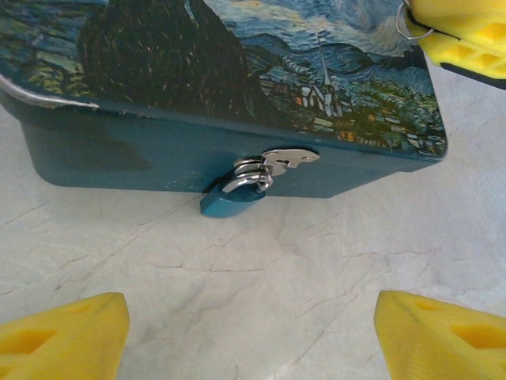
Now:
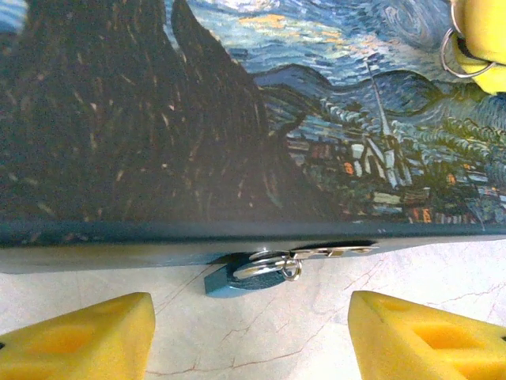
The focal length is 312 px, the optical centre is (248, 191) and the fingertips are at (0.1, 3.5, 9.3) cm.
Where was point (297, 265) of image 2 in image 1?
[268, 179]
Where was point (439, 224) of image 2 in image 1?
[359, 143]
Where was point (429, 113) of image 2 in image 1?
[360, 74]
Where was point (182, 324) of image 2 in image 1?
[175, 233]
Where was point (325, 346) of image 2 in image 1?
[284, 269]
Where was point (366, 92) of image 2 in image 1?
[315, 55]
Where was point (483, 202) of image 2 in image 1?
[393, 135]
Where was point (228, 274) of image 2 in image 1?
[218, 191]
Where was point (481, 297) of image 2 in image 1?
[418, 256]
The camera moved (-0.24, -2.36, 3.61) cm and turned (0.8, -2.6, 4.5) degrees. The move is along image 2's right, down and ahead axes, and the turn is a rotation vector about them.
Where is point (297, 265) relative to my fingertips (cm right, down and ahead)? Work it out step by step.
In image 1: (268, 179)
Lens distortion: small
With the camera's turn undone = (268, 179) rotated by (-0.8, 2.6, -4.5) degrees = (281, 181)
Parallax in y = 181 − 265 = -84 px
Pixels from centre = 181 − 191 = -10 px
Depth = (focal length × move down − pixels from centre × move ahead) / parallax = (312 × (-2.36) − (-10) × 3.61) / (-84) = (-736.32 − (-36.1)) / (-84) = -700.22 / (-84) = 8.3 cm
Right of the camera = (x − centre x) × depth / focal length = (297 − 248) × 8.3 / 312 = 1.3 cm
Down from the camera = (y − centre y) × depth / focal length = (265 − 191) × 8.3 / 312 = 2.0 cm
Offset = (right, down, depth) − fingertips = (1.3, 2.0, 8.3) − (0.1, 3.5, 9.3) = (1.2, -1.5, -1.0) cm
Between the fingers? maybe
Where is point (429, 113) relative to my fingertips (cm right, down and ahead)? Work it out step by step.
In image 1: (360, 74)
Lens distortion: small
With the camera's turn undone = (360, 74) rotated by (-0.8, 2.6, -4.5) degrees = (366, 68)
Parallax in x = 366 − 429 = -63 px
Pixels from centre = 366 − 248 = 118 px
Depth = (focal length × move right − pixels from centre × move ahead) / parallax = (312 × (-0.24) − 118 × 3.61) / (-63) = (-74.88 − 425.98) / (-63) = -500.86 / (-63) = 8.0 cm
Right of the camera = (x − centre x) × depth / focal length = (429 − 248) × 8.0 / 312 = 4.6 cm
Down from the camera = (y − centre y) × depth / focal length = (113 − 191) × 8.0 / 312 = -2.0 cm
Offset = (right, down, depth) − fingertips = (4.6, -2.0, 8.0) − (0.1, 3.5, 9.3) = (4.5, -5.5, -1.3) cm
Between the fingers? no
